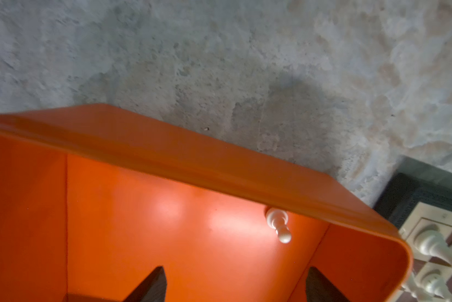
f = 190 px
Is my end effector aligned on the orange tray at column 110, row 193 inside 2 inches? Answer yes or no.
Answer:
no
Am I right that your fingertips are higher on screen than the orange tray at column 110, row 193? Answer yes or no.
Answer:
No.
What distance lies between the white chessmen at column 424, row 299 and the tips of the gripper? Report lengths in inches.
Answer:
The fingertips are 5.4 inches from the white chessmen at column 424, row 299.
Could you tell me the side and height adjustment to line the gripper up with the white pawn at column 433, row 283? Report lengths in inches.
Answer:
Roughly 6.3 inches right and 2.1 inches down.
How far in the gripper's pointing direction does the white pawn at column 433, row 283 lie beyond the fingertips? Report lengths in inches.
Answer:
1.2 inches forward.
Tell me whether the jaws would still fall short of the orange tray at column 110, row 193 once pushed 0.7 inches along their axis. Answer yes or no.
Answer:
yes
